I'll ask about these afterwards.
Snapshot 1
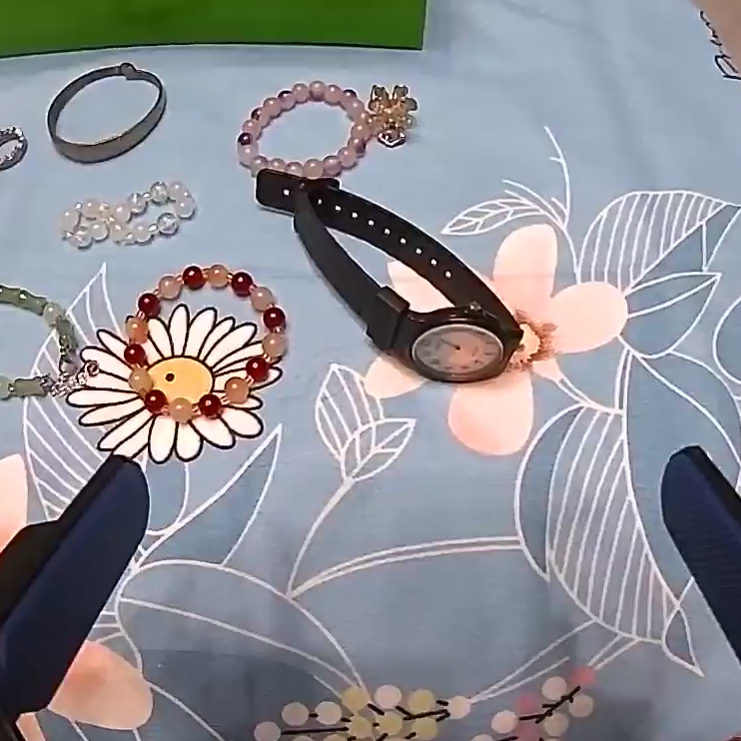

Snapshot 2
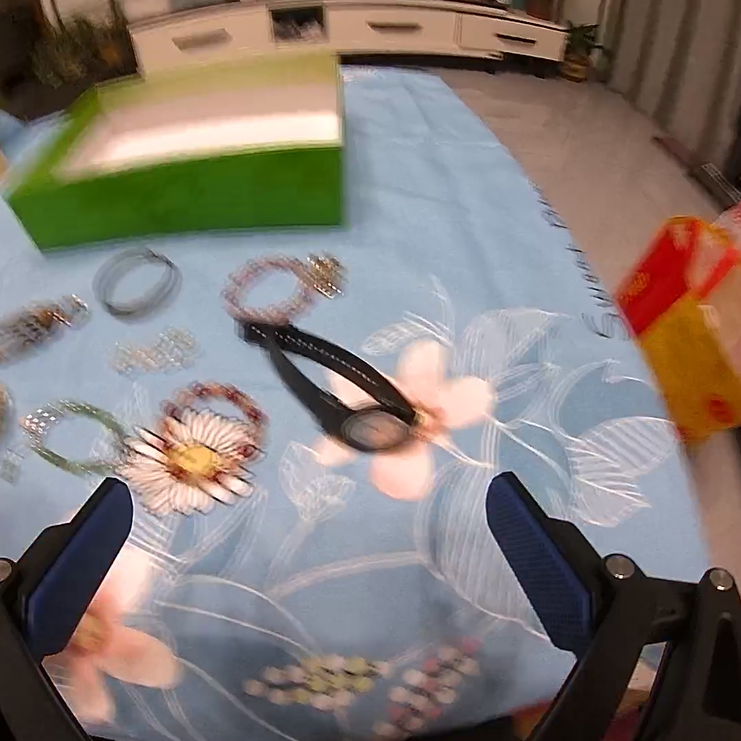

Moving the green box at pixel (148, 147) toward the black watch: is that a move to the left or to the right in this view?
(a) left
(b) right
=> b
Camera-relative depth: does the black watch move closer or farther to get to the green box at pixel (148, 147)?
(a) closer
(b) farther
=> b
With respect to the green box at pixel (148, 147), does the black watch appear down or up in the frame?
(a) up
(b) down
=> b
